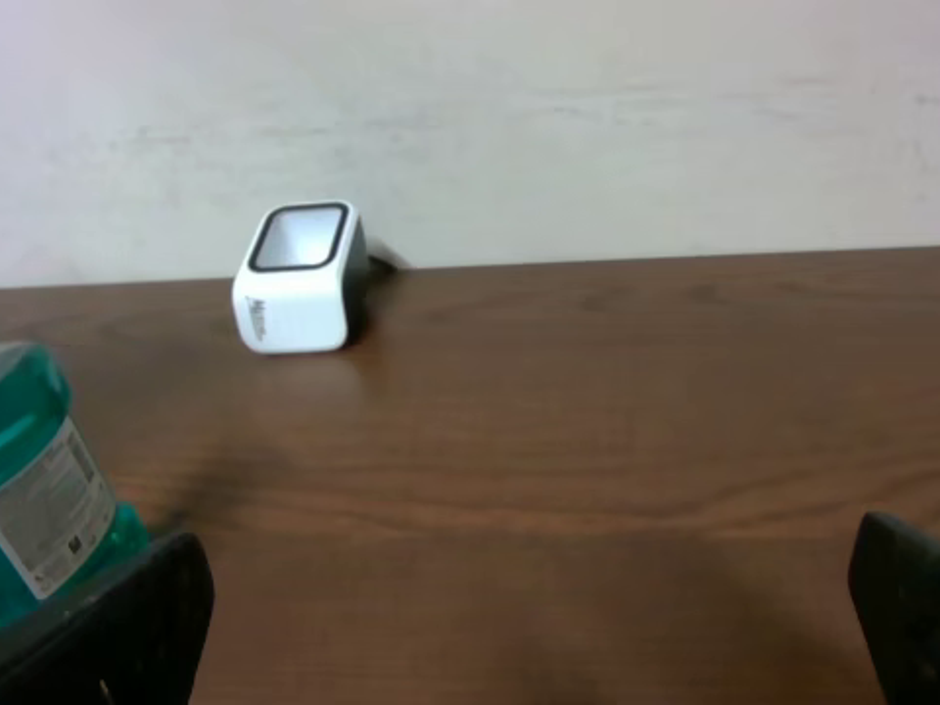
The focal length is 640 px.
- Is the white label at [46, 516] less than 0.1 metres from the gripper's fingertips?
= no
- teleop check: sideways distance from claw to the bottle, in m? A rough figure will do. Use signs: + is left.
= 0.20
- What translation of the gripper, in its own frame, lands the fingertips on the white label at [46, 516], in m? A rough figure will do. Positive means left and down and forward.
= (0.20, 0.10, 0.14)
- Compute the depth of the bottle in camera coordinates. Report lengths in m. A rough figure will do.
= 0.24
